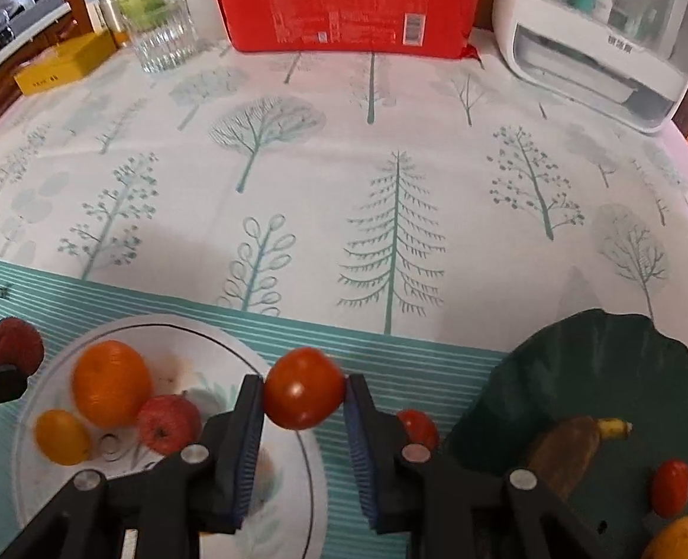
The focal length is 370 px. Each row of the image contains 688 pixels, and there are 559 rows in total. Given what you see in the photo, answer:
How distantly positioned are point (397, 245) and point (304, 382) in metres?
0.132

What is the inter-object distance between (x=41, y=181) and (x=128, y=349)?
0.261 meters

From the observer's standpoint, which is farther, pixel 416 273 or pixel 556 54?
pixel 556 54

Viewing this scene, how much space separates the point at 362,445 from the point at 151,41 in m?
0.484

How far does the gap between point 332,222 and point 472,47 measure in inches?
13.30

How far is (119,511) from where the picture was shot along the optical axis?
5.5 centimetres

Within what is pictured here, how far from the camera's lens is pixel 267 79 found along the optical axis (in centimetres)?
32.5

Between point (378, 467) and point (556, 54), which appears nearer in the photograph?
point (378, 467)

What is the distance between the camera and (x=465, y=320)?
0.196 m

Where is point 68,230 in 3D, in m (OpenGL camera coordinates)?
(-0.219, 0.042, -0.227)

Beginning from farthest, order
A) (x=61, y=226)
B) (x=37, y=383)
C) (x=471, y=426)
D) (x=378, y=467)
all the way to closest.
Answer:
(x=61, y=226) → (x=37, y=383) → (x=471, y=426) → (x=378, y=467)

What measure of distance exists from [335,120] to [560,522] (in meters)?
0.299

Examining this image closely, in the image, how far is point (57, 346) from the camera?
0.180 m

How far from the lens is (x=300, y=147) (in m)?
0.265

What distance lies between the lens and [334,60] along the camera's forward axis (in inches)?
13.59

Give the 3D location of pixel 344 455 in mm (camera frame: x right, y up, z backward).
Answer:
(2, -84, -160)

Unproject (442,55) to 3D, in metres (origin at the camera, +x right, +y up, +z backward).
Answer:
(0.121, 0.258, -0.351)

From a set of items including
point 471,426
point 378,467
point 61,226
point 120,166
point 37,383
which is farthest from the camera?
point 120,166

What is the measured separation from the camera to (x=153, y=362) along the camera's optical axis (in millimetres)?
180

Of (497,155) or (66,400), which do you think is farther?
(497,155)

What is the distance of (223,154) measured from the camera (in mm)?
264

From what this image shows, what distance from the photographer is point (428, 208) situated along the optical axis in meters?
0.236

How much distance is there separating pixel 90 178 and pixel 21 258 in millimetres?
96
